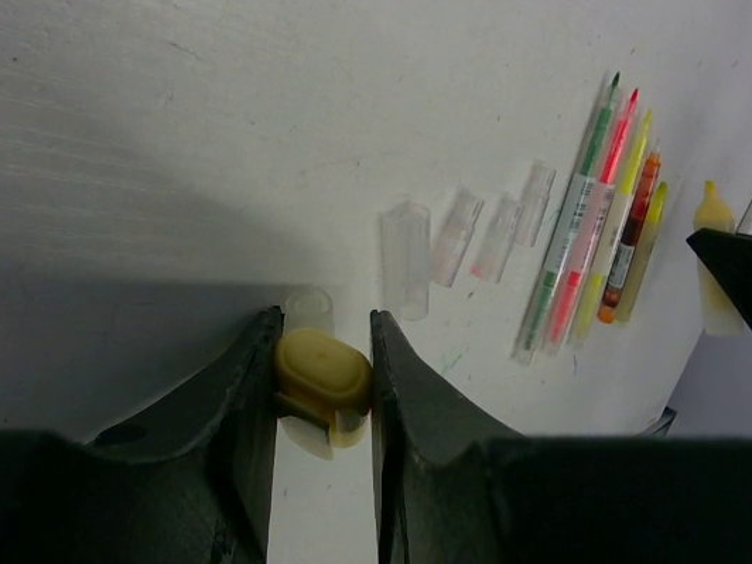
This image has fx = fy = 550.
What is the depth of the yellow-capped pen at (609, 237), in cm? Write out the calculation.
Actual size ~ 14.0 cm
Opposite edges: (575, 343), (651, 110)
Size in the image = sqrt((651 - 575)**2 + (343 - 110)**2) = 245 px
Distance from the camera = focal length * actual size / size in the image = 550 * 14.0 / 245 = 31.4 cm
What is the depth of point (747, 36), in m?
0.360
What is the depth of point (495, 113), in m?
0.189
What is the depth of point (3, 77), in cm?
8.8
